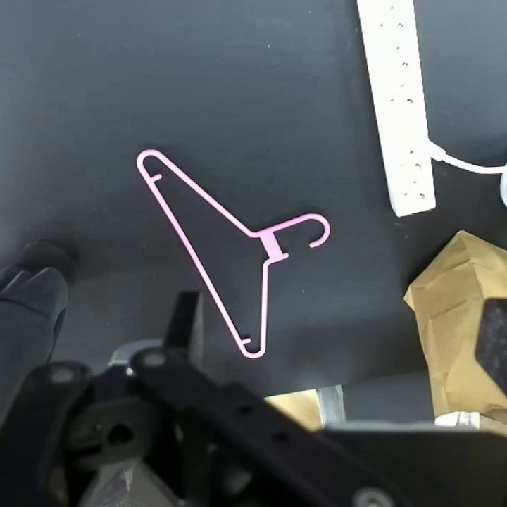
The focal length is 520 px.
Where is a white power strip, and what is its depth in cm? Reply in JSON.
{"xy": [402, 113], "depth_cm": 61.2}
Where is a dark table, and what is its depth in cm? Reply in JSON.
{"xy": [39, 141], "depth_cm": 65.6}
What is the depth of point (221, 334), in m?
0.84
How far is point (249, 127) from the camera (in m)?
0.64
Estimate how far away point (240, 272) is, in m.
0.77
